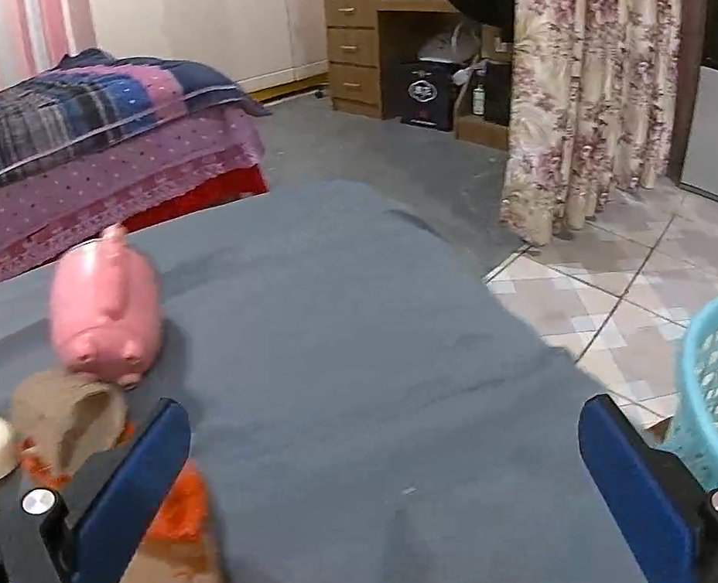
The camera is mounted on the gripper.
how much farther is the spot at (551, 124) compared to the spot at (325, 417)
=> 72.8 centimeters
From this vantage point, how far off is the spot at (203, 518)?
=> 18.8 centimeters
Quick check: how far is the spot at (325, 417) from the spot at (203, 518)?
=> 8.6 centimeters
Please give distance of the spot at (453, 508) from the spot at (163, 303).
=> 24.7 centimeters
